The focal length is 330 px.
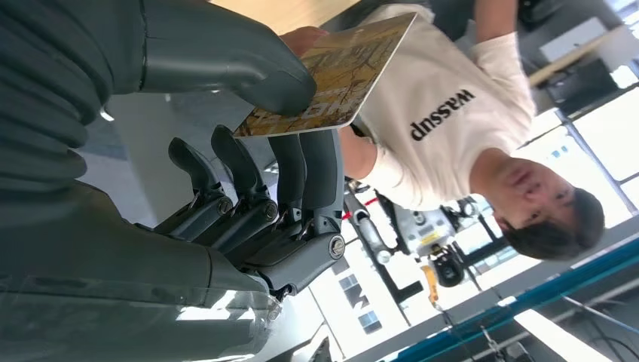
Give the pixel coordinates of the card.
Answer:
(332, 72)

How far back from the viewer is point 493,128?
0.752 metres

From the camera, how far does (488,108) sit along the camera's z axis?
753 mm
